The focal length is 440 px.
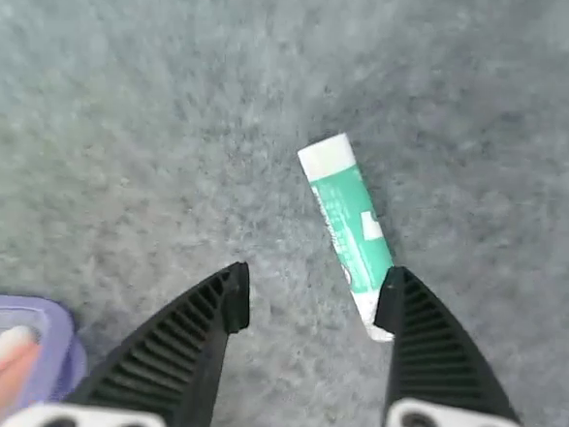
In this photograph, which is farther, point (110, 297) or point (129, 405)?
point (110, 297)

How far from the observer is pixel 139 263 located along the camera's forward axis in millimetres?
187

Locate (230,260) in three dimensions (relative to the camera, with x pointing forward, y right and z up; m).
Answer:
(0.187, -0.023, -0.020)

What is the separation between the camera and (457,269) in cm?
18.6

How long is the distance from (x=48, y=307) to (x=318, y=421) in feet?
0.413

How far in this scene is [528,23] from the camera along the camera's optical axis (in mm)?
177

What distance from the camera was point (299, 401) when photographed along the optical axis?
0.193 metres

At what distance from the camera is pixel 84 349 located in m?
0.190

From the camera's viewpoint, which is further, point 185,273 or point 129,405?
point 185,273

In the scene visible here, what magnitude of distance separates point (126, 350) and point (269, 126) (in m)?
0.114

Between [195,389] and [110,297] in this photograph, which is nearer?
[195,389]

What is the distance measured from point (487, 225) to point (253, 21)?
128mm

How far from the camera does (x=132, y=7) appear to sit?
0.178m

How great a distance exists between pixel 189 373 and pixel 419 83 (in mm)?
145

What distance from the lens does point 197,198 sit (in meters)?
0.184

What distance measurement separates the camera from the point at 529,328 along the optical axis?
188 mm

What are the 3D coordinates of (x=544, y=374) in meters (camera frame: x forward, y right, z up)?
(0.191, 0.113, -0.070)

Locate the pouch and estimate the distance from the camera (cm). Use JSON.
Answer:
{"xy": [38, 336], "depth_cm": 18.2}
